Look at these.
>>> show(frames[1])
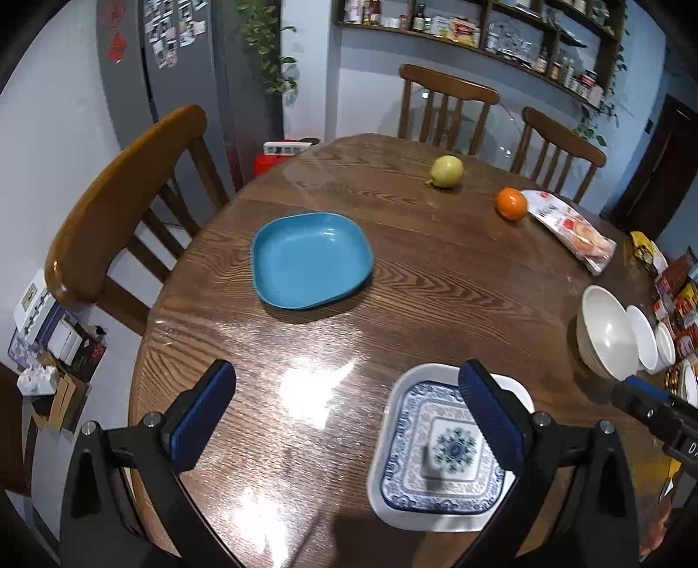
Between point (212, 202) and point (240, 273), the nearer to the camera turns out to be point (240, 273).
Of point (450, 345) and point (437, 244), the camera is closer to point (450, 345).
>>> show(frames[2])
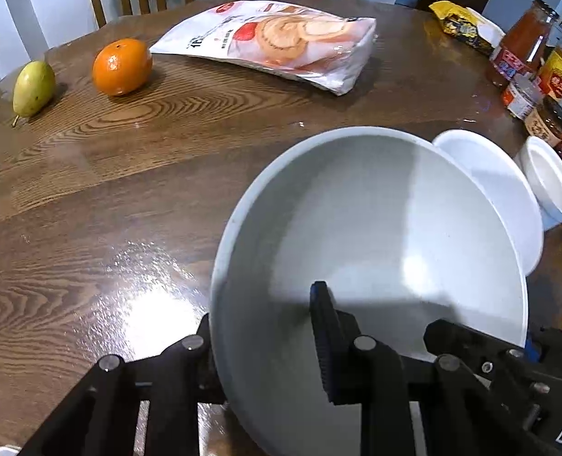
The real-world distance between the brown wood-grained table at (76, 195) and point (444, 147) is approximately 284 millimetres.
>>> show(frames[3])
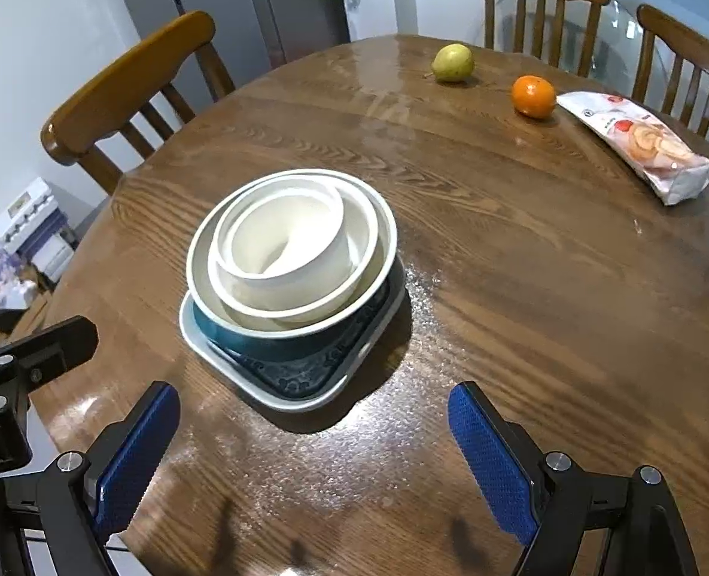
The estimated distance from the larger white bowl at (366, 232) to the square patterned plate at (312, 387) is 109 millimetres.
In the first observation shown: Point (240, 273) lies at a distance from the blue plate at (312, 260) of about 89 millimetres.
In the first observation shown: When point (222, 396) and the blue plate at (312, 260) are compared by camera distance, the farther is the blue plate at (312, 260).
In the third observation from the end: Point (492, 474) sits 175 millimetres from the camera.
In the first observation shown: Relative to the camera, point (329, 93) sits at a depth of 1075 millimetres.
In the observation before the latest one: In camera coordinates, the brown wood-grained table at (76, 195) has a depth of 181 millimetres.
